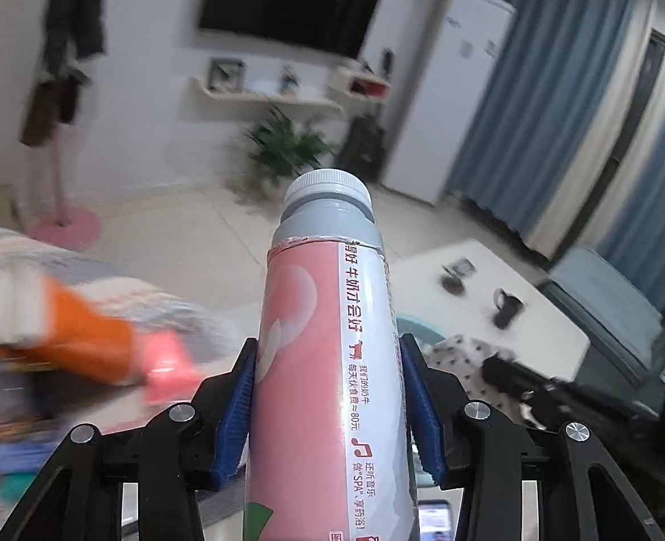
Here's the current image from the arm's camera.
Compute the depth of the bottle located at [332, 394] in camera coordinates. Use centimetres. 8.9 cm
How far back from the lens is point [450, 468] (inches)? 2.6 in
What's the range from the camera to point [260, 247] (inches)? 64.9 in
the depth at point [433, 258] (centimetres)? 121.5 cm
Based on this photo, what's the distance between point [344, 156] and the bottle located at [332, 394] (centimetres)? 248.8 cm
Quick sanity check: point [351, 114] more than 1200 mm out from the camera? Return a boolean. true
